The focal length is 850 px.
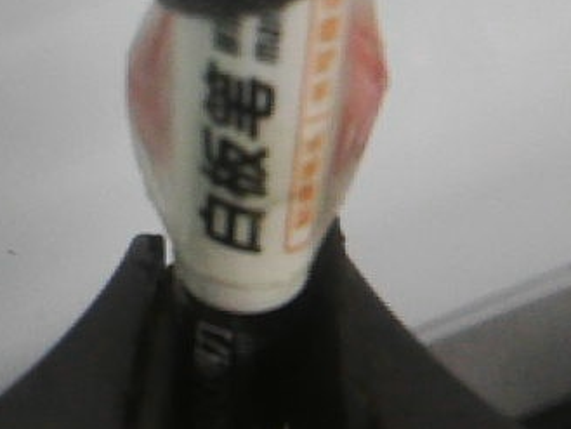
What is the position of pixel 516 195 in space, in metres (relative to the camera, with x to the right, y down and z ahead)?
(0.089, -0.008, 0.338)

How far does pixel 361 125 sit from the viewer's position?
0.317ft

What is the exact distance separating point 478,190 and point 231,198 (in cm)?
25.2

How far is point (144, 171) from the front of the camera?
0.100 m

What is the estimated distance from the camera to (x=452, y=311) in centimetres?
39.1

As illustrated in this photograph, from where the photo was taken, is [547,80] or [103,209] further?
[547,80]

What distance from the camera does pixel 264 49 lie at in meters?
0.075

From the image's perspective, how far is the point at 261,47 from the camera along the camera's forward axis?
75 mm

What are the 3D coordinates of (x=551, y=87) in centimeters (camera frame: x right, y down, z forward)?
(9.1, -4.4, 29.5)

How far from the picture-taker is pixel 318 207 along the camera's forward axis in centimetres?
9.2

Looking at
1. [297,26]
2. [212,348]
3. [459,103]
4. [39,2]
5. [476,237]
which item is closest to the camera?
[297,26]

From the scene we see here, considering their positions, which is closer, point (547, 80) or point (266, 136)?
point (266, 136)

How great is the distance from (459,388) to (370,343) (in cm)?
1.0

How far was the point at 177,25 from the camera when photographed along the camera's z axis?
3.07 inches

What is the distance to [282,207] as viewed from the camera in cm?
8.8

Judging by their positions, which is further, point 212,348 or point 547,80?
point 547,80

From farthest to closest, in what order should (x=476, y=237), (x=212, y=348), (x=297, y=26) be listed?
(x=476, y=237), (x=212, y=348), (x=297, y=26)

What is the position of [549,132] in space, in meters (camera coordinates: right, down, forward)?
(0.096, -0.030, 0.314)

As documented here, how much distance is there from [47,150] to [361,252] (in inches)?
5.49

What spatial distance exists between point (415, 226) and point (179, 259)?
9.39 inches

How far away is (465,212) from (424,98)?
72mm

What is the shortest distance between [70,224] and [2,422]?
19.3cm

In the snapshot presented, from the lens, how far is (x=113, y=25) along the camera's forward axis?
213mm
